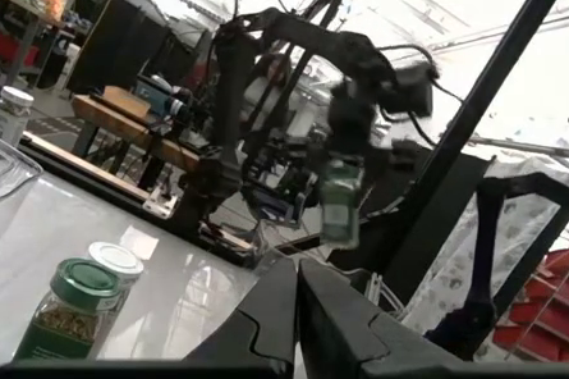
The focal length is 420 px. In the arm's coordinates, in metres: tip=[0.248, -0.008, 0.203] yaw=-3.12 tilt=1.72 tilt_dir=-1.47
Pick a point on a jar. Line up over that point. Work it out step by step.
Jar: at (72, 323)
Going straight down, the gripper lands: below the image
Gap right in the image ≈ -0.078 m
Gap up in the image ≈ 0.141 m
Image right, in the arm's axes = (cos(yaw), sin(yaw)) = (cos(-3.12), sin(-3.12)) = (-1.000, -0.022)
Image up, in the arm's axes = (-sin(yaw), cos(yaw)) = (0.022, -1.000)
Move = gap right * image right + gap up * image up = -0.078 * (-1.000, -0.022) + 0.141 * (0.022, -1.000) = (0.081, -0.139) m
Target = tip + move = (0.248, -0.008) + (0.081, -0.139) = (0.329, -0.147) m
Distance to move = sqrt(0.081^2 + (-0.139)^2) = 0.161 m
Lined up to begin with (within 0.02 m)? 0.161 >= 0.02, so no
